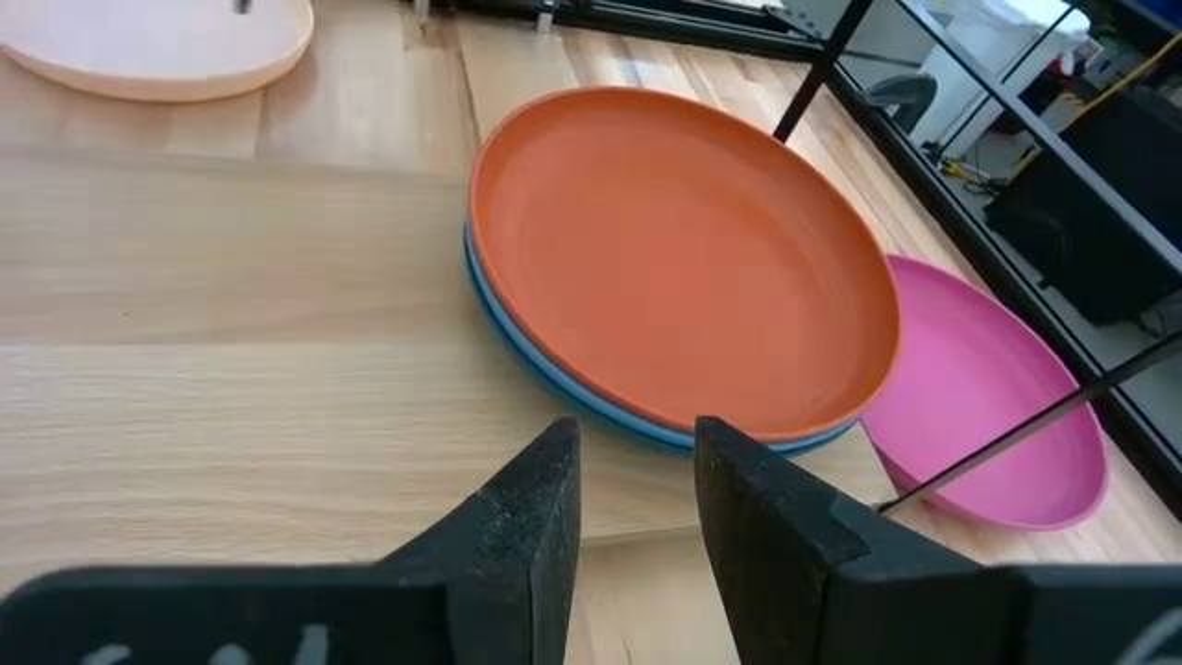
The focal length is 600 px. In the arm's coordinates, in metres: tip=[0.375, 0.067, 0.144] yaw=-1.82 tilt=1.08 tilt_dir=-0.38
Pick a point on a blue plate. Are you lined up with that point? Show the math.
Blue plate: pixel (556, 379)
Spot straight below the gripper: (538, 609)
Offset right in the picture: about -0.002 m
Offset up in the picture: about 0.071 m
Picture right, in the arm's axes = (cos(yaw), sin(yaw)) = (cos(-1.82), sin(-1.82)) = (-0.247, -0.969)
Picture up, in the arm's axes = (-sin(yaw), cos(yaw)) = (0.969, -0.247)
Move = offset right * picture right + offset up * picture up = -0.002 * (-0.247, -0.969) + 0.071 * (0.969, -0.247) = (0.069, -0.016) m
Target = tip + move = (0.375, 0.067) + (0.069, -0.016) = (0.444, 0.051) m
Length of the move = sqrt(0.069^2 + (-0.016)^2) = 0.071 m
Lined up (within 0.02 m)? 0.071 >= 0.02, so no
